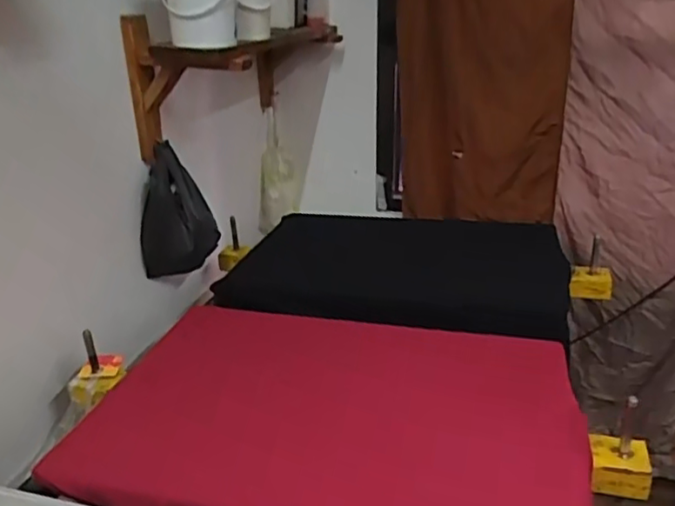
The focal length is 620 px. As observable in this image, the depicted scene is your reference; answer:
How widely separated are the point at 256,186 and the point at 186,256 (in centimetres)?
45.7

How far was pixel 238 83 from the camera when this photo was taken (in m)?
1.468

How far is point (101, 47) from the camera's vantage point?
1325mm

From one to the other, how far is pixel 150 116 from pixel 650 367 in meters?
1.261

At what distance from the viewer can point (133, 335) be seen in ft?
3.678

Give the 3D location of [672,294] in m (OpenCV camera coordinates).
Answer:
(0.755, 0.093, 1.390)

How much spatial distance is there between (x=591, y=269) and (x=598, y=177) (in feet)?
1.001

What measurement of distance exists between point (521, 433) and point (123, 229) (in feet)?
2.520

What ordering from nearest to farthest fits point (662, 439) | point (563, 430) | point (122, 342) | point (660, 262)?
1. point (563, 430)
2. point (122, 342)
3. point (660, 262)
4. point (662, 439)

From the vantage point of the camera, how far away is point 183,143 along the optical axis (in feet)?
4.498

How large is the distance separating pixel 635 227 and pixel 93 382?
3.760ft

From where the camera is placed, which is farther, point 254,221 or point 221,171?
point 254,221

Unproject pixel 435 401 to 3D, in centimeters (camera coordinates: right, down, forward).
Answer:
(11.9, 18.1, 75.3)

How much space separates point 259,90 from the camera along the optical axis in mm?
1558

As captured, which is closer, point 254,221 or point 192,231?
point 192,231

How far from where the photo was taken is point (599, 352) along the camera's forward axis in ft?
4.912

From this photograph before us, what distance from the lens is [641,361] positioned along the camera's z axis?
1480 mm

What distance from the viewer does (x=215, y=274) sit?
1.340 metres

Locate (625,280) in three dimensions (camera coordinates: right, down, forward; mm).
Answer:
(651, 62, 1395)

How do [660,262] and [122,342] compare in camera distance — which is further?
[660,262]

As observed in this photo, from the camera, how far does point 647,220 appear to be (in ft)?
4.495

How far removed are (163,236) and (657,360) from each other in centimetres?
117.1

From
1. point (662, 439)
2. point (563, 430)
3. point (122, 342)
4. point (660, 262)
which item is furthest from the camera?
point (662, 439)
